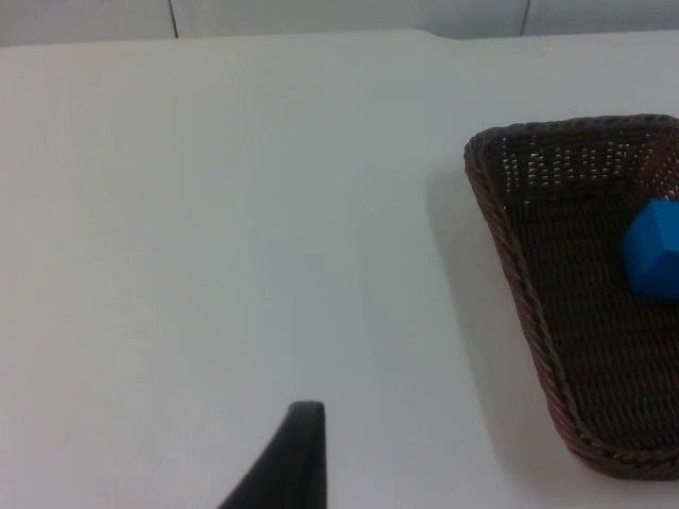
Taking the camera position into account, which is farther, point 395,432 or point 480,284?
point 480,284

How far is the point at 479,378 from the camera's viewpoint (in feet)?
1.48

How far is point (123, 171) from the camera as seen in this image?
0.58m

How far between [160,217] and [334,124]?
19.5 centimetres

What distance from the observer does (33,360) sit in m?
0.45

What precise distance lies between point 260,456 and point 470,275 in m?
0.21

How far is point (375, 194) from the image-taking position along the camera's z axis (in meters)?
0.57

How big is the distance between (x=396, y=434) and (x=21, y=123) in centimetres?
46.4

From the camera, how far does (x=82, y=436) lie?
417 mm

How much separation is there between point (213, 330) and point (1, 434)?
5.82 inches

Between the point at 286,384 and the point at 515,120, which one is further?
the point at 515,120

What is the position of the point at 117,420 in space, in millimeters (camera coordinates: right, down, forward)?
(-146, 100, 425)

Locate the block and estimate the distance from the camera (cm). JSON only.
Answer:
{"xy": [654, 249], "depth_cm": 45.7}

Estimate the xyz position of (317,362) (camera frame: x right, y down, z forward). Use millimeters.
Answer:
(-18, 67, 456)

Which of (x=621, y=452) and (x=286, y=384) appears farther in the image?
(x=286, y=384)

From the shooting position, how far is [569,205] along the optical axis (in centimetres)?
55.3

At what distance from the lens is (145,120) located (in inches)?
24.80

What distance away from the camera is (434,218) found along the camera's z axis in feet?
1.81
